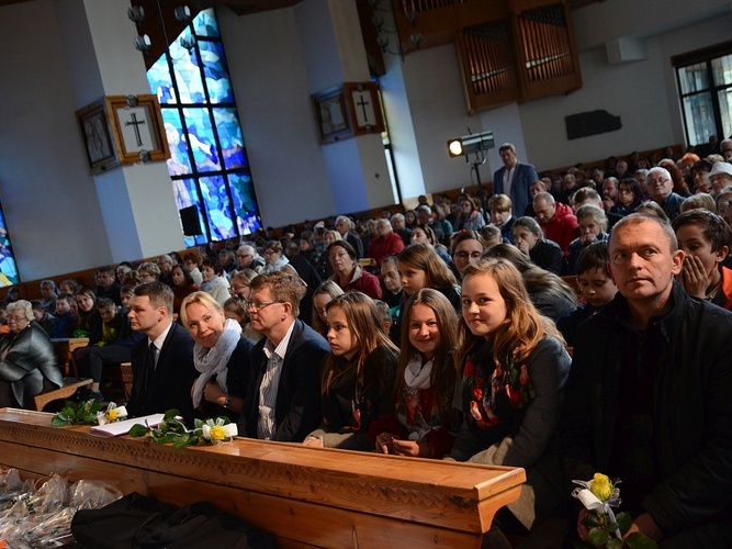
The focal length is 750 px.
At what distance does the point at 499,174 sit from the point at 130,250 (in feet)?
18.8

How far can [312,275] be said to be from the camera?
300 inches

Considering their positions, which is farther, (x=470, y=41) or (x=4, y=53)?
(x=470, y=41)

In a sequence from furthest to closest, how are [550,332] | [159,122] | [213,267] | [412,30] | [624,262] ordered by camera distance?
[412,30], [159,122], [213,267], [550,332], [624,262]

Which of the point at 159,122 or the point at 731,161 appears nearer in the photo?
the point at 731,161

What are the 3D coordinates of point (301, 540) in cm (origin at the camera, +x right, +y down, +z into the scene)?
(-20, 83, 234)

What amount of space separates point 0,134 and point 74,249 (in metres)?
2.17

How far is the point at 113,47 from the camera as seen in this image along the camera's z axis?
1097 cm

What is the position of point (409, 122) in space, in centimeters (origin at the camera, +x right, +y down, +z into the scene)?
(91, -314, 1550)

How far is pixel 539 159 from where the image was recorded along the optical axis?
15244 millimetres

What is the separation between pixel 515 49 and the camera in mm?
14345

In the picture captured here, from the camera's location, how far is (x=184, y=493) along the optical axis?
2.82 meters

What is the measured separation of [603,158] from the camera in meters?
15.2

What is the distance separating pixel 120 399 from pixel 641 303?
6.44 meters

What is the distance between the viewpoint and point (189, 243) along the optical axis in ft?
46.0

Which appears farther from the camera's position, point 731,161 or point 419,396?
point 731,161

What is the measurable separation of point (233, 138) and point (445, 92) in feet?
14.5

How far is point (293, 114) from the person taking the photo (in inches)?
591

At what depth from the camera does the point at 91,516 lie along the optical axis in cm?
283

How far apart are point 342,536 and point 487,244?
323cm

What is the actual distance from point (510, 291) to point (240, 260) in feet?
21.1

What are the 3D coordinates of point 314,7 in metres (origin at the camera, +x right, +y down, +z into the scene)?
(-0.98, -5.06, 14.24)

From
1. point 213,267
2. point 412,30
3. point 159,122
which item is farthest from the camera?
point 412,30
